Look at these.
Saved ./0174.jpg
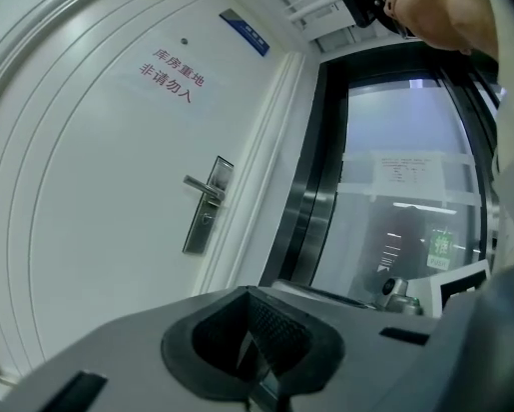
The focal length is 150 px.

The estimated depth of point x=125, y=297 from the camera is 291 mm.
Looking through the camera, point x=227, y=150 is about 498 mm away.
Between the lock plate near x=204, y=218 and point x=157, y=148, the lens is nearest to point x=157, y=148.
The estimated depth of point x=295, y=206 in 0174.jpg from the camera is 666 mm.
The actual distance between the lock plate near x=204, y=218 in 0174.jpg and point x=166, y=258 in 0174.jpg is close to 169 mm.
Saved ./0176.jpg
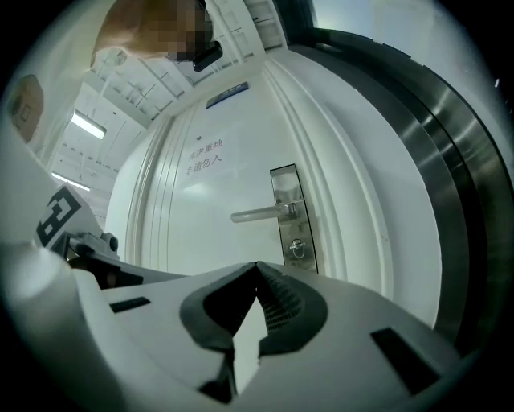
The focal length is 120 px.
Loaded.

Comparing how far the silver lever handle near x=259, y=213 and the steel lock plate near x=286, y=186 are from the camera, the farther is the steel lock plate.
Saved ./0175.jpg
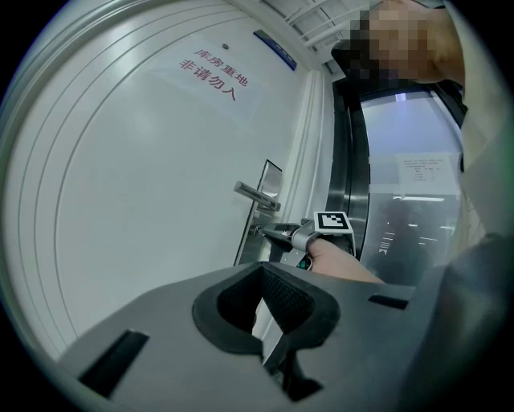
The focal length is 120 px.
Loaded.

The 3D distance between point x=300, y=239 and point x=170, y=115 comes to 353 mm.
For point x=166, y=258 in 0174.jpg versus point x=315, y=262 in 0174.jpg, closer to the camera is point x=166, y=258 in 0174.jpg.
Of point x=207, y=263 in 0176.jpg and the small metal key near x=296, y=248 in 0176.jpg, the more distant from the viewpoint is point x=207, y=263 in 0176.jpg.
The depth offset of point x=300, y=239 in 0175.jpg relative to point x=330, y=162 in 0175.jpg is -361 mm.
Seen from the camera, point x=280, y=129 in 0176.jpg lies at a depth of 347 mm.
